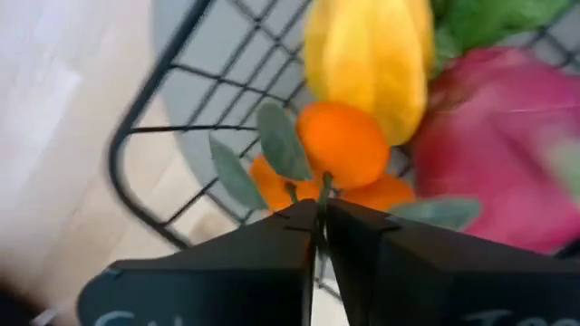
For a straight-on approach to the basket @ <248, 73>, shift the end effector 4 centimetres left and 5 centimetres up.
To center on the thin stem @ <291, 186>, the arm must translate left.
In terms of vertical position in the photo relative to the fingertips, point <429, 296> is further down.
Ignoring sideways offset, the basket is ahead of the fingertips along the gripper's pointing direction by 13 centimetres.
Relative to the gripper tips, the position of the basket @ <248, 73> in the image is higher.
